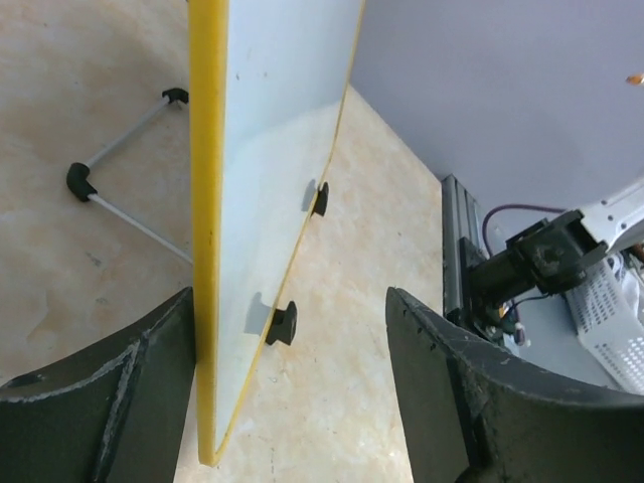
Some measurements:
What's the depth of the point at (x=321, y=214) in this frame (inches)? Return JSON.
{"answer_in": 16.2}

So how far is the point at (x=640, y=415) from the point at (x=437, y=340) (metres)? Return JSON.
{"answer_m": 0.055}

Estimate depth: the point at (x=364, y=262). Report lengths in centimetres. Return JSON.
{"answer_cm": 44.9}

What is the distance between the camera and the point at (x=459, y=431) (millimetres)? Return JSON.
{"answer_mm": 82}

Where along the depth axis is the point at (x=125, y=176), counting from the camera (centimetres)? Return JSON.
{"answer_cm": 28.1}

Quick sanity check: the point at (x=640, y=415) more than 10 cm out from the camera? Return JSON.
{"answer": false}

